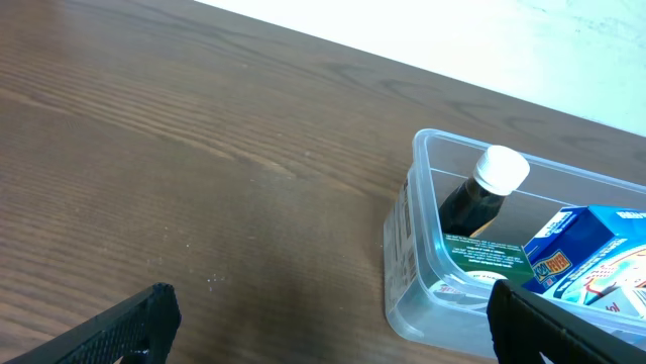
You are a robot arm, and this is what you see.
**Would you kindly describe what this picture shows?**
A clear plastic bin holding a dark bottle with a white cap and some packaged items stands on a wooden surface, with two black gripper fingers at the bottom edge.

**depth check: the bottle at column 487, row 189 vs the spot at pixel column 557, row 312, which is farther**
The bottle at column 487, row 189.

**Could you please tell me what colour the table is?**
The table is brown.

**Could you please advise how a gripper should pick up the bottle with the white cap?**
Grip it gently by the cap and lift straight up.

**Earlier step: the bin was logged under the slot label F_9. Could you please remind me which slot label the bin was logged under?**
F_9

